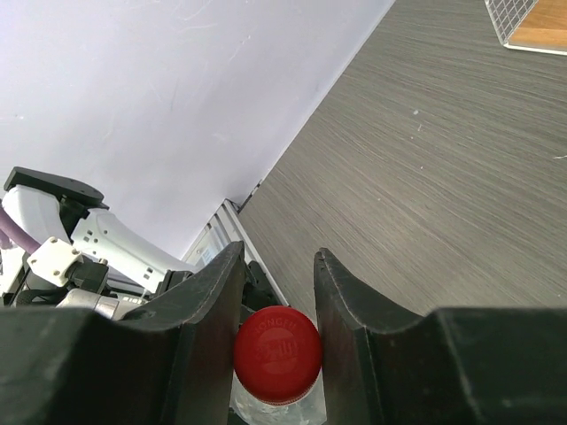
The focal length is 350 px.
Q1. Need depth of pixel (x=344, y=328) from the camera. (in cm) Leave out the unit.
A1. 7.6

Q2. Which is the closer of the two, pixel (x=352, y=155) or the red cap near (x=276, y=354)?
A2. red cap near (x=276, y=354)

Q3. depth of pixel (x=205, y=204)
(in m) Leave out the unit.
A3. 0.793

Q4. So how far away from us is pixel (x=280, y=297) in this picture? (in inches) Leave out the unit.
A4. 22.5

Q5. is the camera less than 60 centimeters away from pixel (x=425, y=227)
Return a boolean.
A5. True

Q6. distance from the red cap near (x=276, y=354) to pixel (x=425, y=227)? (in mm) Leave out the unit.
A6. 372

